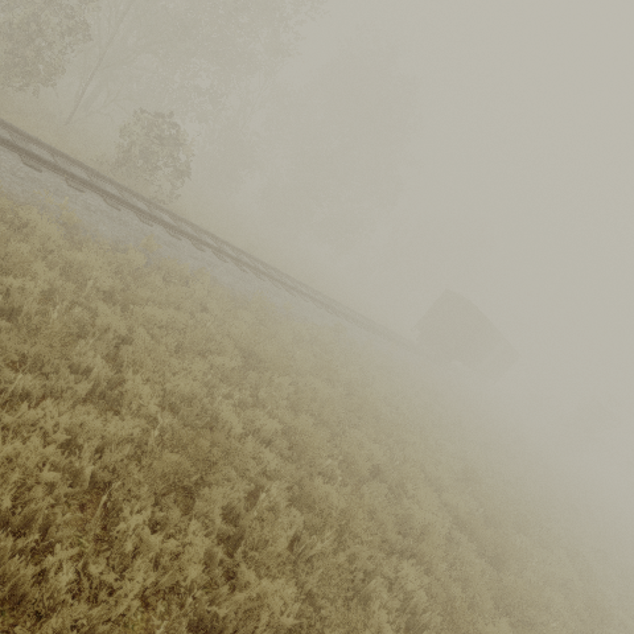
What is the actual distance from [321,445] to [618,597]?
11.3 meters

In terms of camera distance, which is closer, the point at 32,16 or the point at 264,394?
the point at 264,394

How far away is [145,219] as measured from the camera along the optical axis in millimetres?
11158

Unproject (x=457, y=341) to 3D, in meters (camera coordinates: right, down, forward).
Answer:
(9.76, 1.67, 30.70)

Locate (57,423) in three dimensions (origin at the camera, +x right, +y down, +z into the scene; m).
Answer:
(-2.52, 1.03, 3.93)

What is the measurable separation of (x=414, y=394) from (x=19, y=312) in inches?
589

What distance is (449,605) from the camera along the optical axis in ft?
20.6

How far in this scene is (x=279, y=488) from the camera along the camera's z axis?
232 inches

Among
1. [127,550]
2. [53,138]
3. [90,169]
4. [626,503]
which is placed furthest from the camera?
[626,503]

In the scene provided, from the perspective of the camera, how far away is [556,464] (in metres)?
30.7

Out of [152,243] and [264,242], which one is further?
[264,242]

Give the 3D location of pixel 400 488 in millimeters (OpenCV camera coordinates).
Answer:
(1658, 3441, 8825)

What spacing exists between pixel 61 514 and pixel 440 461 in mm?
10301

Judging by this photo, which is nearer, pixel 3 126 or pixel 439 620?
pixel 439 620

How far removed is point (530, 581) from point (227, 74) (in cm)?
2761

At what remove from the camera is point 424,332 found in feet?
105

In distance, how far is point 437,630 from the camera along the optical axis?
5.89 meters

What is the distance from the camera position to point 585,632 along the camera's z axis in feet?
30.8

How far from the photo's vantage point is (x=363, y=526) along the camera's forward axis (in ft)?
19.7

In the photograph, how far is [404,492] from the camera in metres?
8.81

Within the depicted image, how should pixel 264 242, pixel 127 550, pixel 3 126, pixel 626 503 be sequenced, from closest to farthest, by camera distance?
1. pixel 127 550
2. pixel 3 126
3. pixel 264 242
4. pixel 626 503
